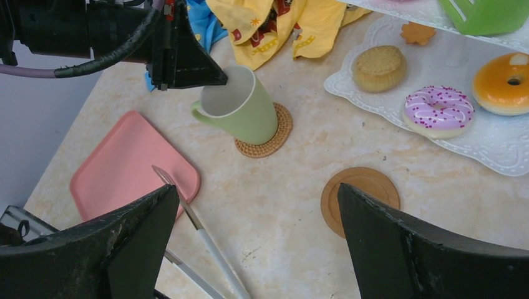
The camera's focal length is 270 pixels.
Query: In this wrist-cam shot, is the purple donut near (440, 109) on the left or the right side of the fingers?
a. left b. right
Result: b.
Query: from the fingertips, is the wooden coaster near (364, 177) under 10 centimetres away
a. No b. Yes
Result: a.
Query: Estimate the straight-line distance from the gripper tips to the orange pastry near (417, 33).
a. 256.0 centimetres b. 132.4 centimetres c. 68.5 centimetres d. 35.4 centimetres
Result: d.
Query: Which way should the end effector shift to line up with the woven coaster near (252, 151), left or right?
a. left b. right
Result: a.
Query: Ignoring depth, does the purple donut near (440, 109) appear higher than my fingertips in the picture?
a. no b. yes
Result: b.
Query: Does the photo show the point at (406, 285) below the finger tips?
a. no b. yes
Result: b.
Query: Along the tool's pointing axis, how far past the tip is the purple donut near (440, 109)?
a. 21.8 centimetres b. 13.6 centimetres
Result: b.
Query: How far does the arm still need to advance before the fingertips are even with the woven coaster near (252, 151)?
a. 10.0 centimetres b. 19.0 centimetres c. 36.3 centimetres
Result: b.
